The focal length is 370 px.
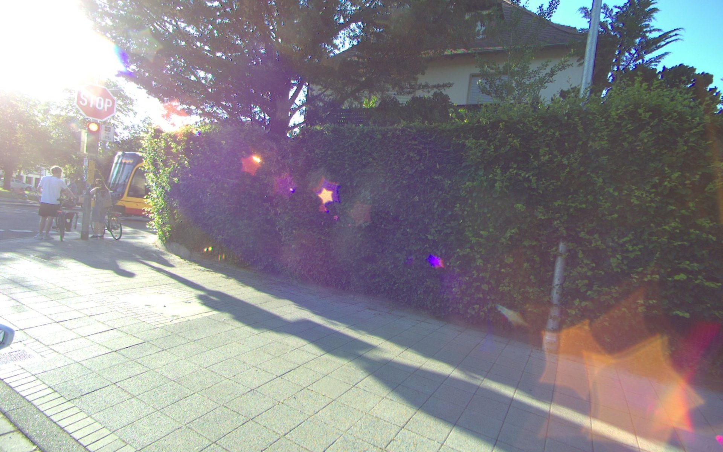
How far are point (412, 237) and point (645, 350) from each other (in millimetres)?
3162

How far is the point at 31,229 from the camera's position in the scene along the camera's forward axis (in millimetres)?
11545

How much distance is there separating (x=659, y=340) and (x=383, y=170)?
411cm

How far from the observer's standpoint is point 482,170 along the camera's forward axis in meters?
5.06

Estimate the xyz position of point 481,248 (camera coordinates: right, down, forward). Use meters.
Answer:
(1.66, 0.17, 5.22)

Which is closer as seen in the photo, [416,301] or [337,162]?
[416,301]

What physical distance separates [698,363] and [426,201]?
366cm

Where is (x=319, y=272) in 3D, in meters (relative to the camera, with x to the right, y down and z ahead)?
(-0.80, 0.63, 6.77)

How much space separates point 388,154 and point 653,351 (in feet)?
13.7

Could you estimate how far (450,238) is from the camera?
5462 millimetres

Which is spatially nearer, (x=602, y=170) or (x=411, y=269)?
(x=602, y=170)

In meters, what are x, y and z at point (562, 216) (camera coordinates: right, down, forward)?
(2.52, -0.24, 4.71)

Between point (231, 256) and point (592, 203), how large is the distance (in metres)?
6.53

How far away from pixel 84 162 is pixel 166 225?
26.6 m

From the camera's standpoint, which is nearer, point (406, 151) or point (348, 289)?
point (406, 151)

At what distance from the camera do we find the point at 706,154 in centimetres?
404

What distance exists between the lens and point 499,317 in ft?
16.9

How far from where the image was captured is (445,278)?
5.55 metres

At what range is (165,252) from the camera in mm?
9349

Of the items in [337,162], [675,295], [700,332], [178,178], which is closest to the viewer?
[675,295]

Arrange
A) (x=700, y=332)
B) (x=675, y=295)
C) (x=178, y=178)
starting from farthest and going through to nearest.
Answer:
(x=178, y=178), (x=700, y=332), (x=675, y=295)

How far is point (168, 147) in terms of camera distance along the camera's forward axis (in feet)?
28.9

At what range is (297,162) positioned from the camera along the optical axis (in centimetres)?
673
